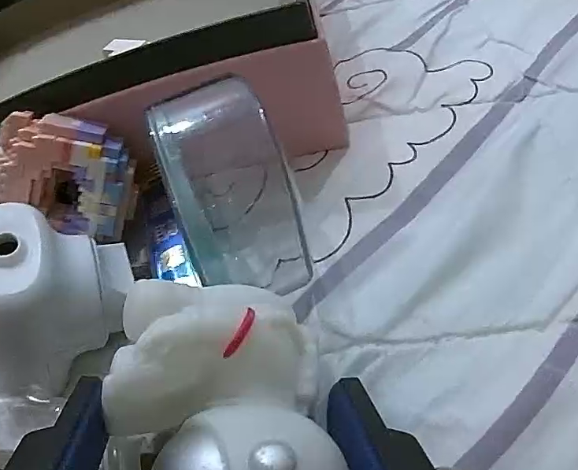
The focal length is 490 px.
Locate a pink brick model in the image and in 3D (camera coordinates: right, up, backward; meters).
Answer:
[53, 169], at (-0.077, 0.023, -0.147)

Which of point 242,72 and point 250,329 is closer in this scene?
point 250,329

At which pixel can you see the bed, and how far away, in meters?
(542, 169), 0.149 meters

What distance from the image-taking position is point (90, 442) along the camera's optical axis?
0.088 meters

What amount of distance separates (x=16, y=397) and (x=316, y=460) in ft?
0.329

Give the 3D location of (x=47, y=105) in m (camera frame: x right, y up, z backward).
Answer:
(-0.085, 0.049, -0.156)

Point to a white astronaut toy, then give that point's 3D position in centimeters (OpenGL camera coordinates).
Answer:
(242, 437), at (-0.8, -3.7, -8.3)

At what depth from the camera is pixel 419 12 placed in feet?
0.736

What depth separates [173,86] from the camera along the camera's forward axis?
15.4 cm

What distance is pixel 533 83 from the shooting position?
0.175 metres

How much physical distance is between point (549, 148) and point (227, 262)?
119mm

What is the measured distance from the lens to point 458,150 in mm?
163

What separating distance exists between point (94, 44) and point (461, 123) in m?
0.247

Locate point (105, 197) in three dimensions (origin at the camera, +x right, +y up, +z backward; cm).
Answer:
(-5.9, 1.3, -15.0)

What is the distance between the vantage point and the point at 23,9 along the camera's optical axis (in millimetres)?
328

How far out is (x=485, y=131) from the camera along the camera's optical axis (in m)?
0.166

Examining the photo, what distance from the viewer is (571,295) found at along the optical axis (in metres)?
0.120

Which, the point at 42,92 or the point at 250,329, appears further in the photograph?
the point at 42,92

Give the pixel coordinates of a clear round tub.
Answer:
(227, 185)

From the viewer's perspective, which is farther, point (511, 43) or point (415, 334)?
point (511, 43)

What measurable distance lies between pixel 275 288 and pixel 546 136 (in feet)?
0.369
